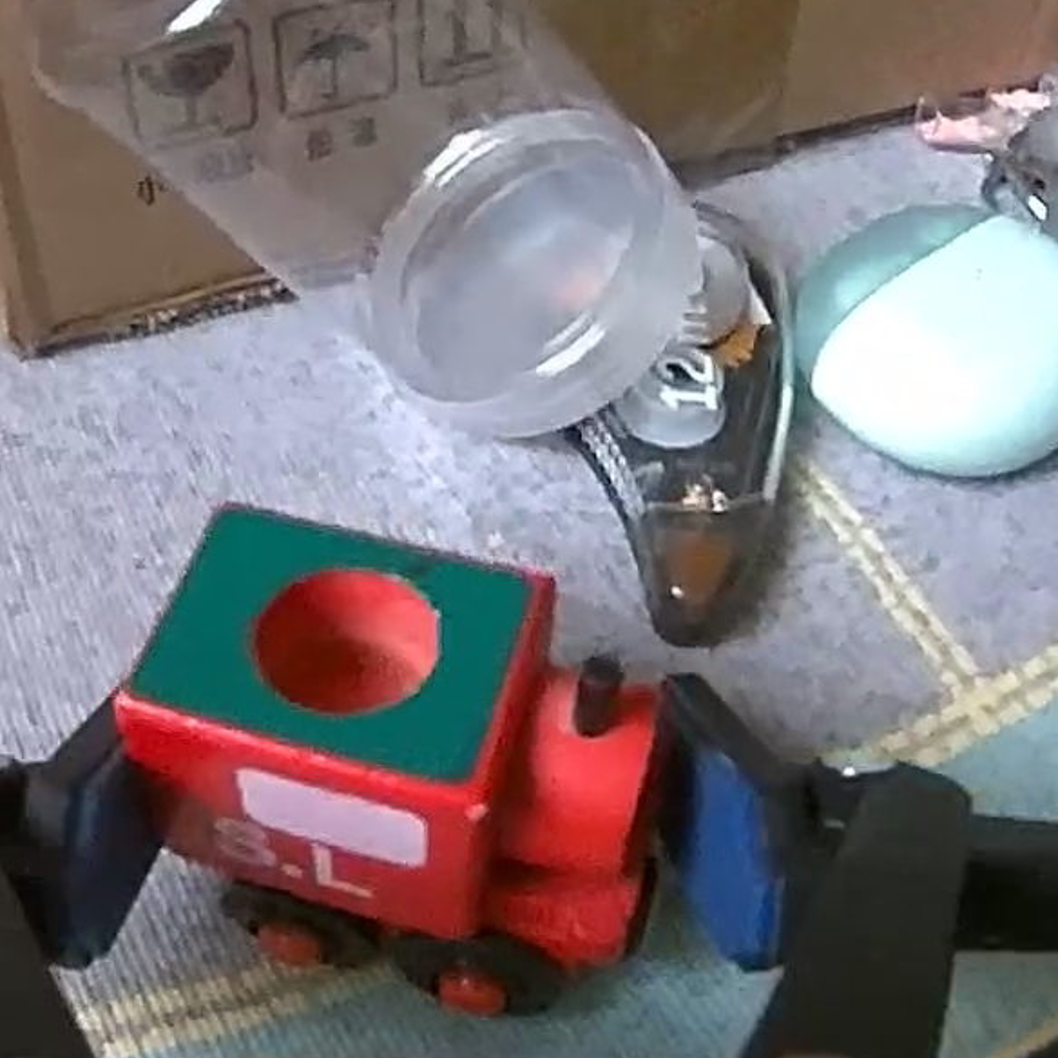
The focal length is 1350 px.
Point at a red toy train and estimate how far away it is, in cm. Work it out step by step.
Location: (348, 721)
Opposite edges: (113, 705), (654, 827)
Size in pixels = √((654 - 113)² + (827 - 705)²) = 555 px
Actual size ≈ 5.0 cm
Depth = focal length × actual size / size in pixels = 1350 × 5.0 / 555 = 12.2 cm
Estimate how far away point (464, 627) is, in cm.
12.2
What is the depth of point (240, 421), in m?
0.211
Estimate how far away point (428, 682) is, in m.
0.118
